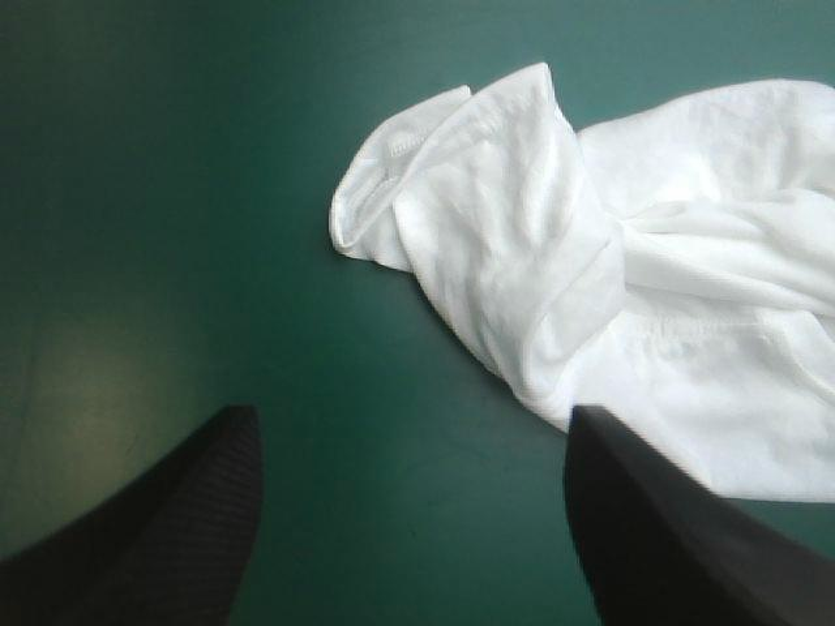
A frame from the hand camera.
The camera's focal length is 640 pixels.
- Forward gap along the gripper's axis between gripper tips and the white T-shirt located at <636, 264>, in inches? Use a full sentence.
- Counting only the direction the gripper points, the white T-shirt located at <636, 264> is ahead of the jaw tips by 7.6 inches.
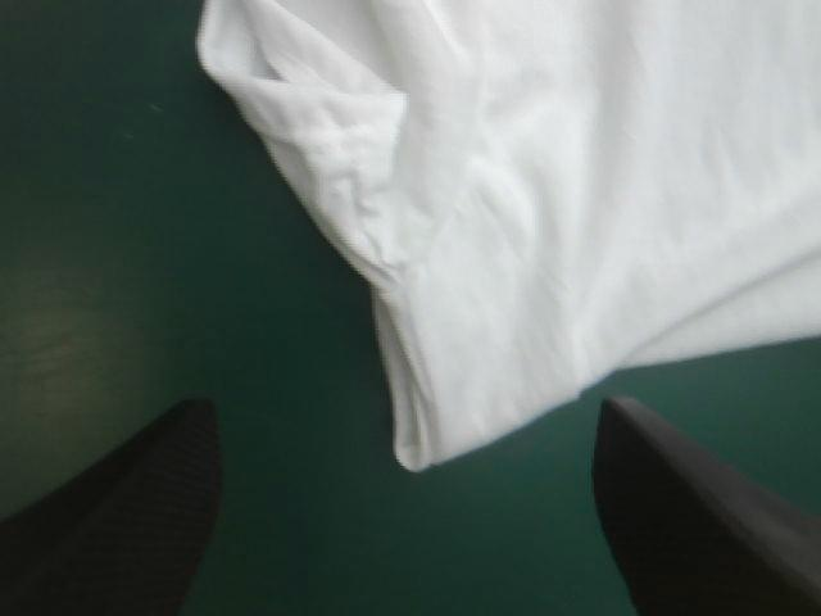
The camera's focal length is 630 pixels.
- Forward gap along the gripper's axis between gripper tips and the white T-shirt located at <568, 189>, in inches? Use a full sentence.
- Counting only the direction the gripper points, the white T-shirt located at <568, 189> is ahead of the jaw tips by 4.8 inches.
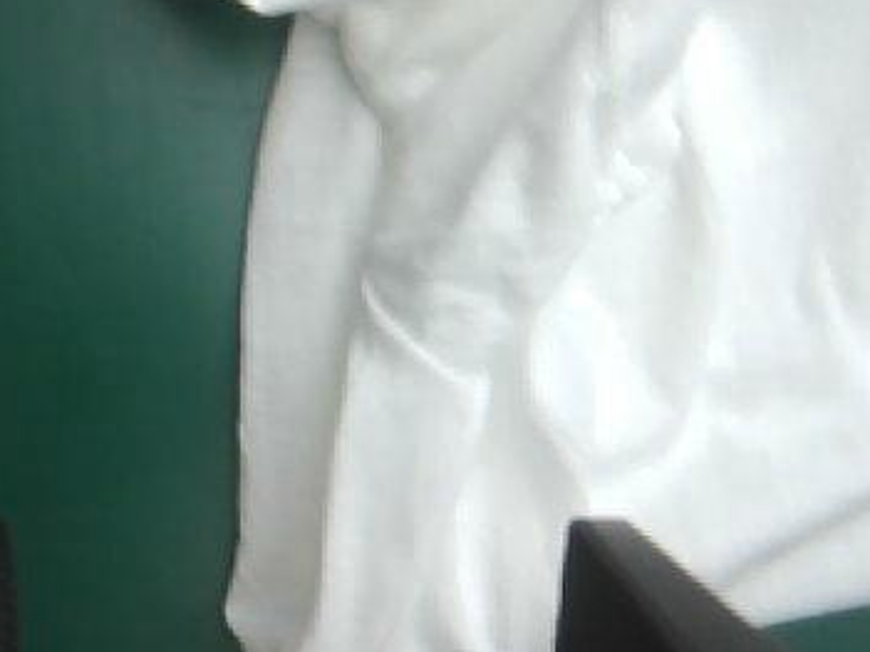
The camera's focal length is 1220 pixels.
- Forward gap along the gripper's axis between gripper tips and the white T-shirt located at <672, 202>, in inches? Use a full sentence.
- Counting only the direction the gripper points, the white T-shirt located at <672, 202> is ahead of the jaw tips by 6.1 inches.
